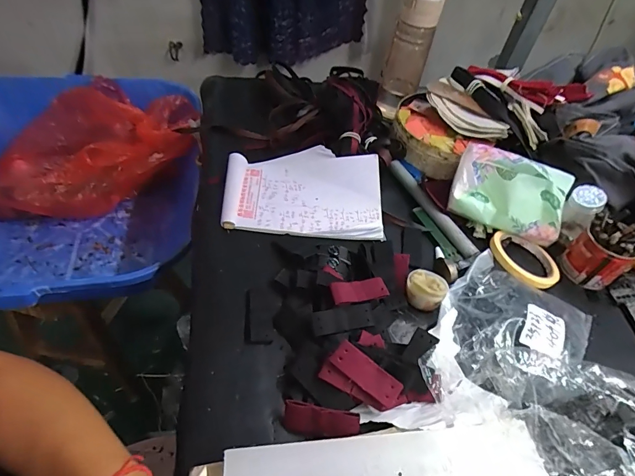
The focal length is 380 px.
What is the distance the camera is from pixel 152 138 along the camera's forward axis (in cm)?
76.5

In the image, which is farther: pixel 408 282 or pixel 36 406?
pixel 408 282

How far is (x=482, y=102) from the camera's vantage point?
24.76 inches

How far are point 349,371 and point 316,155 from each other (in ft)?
1.09

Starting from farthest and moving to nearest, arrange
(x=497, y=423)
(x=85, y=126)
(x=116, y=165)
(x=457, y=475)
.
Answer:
1. (x=85, y=126)
2. (x=116, y=165)
3. (x=497, y=423)
4. (x=457, y=475)

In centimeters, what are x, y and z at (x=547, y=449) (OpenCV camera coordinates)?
(19.3, 17.7, 32.0)

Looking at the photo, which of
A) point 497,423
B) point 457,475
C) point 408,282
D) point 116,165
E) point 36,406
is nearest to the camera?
point 36,406

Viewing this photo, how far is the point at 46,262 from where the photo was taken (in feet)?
2.48

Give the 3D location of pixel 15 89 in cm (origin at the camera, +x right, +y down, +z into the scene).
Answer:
(-69.4, -34.1, 87.8)

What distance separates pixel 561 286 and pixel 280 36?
3.926ft

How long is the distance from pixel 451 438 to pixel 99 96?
0.91 metres

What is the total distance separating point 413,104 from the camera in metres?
0.68

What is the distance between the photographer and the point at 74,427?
0.862 feet

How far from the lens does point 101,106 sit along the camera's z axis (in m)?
0.84

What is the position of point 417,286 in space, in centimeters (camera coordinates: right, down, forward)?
(11.5, 5.6, 43.7)

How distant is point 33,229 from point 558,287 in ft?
3.17

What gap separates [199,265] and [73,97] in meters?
0.62

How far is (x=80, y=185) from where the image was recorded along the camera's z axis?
799mm

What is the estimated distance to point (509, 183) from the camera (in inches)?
19.53

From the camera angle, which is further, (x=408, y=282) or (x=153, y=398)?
(x=153, y=398)

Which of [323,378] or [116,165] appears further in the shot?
[116,165]

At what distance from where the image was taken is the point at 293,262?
46.0 cm

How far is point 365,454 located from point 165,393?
0.88 metres
